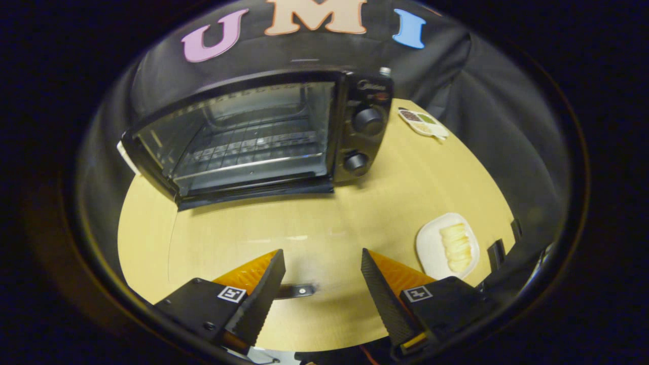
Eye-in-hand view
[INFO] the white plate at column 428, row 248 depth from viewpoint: 20.9 centimeters
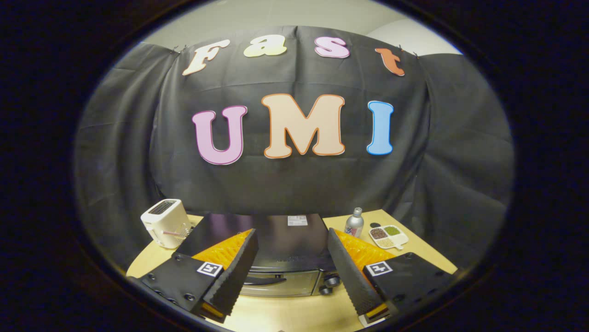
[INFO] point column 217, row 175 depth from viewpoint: 68.1 centimeters
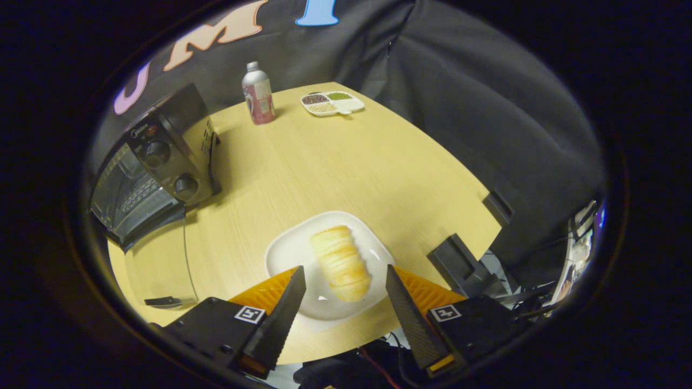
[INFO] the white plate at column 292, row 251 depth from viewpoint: 20.4 centimeters
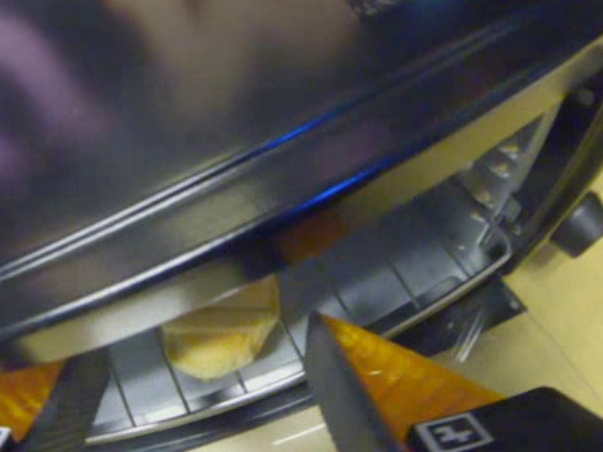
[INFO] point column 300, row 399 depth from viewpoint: 19.4 centimeters
